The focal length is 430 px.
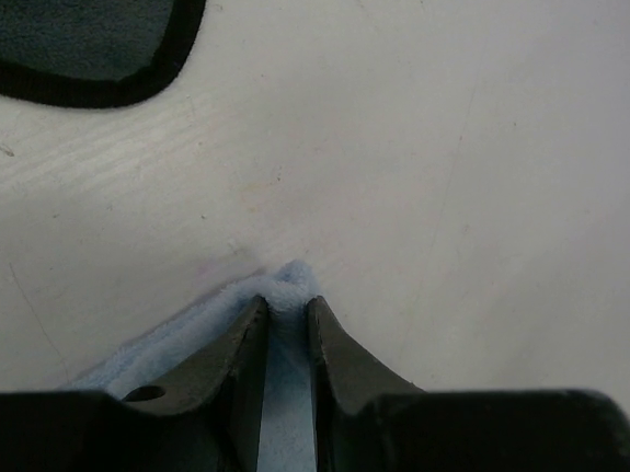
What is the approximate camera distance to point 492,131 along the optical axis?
0.801 feet

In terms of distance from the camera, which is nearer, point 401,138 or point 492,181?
point 401,138

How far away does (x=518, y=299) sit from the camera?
0.262 meters

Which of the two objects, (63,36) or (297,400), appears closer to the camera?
(63,36)

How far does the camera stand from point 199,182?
0.525 feet

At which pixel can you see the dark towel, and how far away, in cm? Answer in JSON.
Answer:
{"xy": [55, 20], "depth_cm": 13.1}

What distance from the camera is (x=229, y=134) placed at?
0.165 m

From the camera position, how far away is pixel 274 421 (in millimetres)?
163

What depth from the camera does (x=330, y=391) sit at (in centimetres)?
7.1

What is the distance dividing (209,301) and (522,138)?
211 mm

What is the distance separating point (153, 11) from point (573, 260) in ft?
0.954

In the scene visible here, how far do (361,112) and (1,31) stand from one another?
0.445 feet

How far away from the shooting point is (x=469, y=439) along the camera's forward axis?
32 mm

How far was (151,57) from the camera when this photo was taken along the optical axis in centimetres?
14.6

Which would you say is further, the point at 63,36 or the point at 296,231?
the point at 296,231

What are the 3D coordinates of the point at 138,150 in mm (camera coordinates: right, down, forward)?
(-62, -30, 149)

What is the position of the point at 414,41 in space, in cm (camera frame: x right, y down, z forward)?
(5.0, -9.8, 21.2)

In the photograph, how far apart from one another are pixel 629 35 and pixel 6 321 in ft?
1.399
